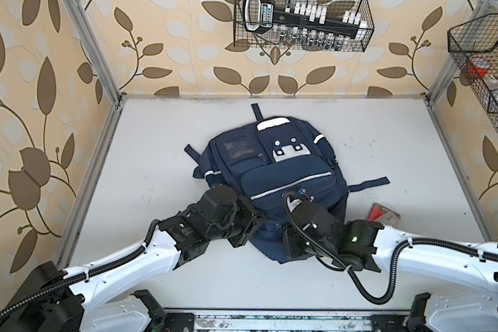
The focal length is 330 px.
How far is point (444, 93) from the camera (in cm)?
121.1
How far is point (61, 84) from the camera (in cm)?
93.1
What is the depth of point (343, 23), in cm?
84.1
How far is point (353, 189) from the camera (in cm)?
98.6
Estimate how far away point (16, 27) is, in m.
0.778
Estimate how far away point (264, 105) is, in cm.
122.3
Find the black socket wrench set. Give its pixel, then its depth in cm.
(300, 24), 87.3 cm
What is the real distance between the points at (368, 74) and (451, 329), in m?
0.816
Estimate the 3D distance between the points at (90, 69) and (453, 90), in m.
1.256
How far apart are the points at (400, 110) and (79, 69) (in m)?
1.089
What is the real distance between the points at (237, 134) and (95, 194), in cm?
46.4
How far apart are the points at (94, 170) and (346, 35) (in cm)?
87.5
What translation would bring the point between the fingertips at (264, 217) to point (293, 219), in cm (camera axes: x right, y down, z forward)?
4.5, -5.0, -20.7
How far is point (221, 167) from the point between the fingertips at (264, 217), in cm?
21.9
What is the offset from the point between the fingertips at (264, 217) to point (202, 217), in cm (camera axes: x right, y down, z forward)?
-12.5, -4.6, -18.0
